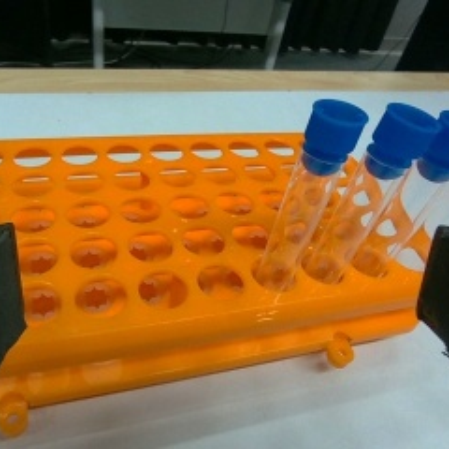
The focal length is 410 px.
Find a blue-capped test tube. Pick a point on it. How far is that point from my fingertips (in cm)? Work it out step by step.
Where the fingertips would meet: at (216, 252), depth ≈ 11.4 cm
Blue-capped test tube: at (337, 122), depth ≈ 11.5 cm
Forward = object depth − fingertip depth = 11.5 − 11.4 = 0.1 cm
Right of the fingertips ≈ 3.5 cm
Down from the fingertips ≈ -3.7 cm
Total distance = √(forward² + right² + down²) = √(0.1² + 3.5² + (-3.7)²) = 5.1 cm
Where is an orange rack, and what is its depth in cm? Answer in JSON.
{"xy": [141, 212], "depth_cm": 18.7}
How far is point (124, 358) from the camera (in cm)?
15.1
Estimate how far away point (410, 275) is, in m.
0.17
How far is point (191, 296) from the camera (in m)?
0.15
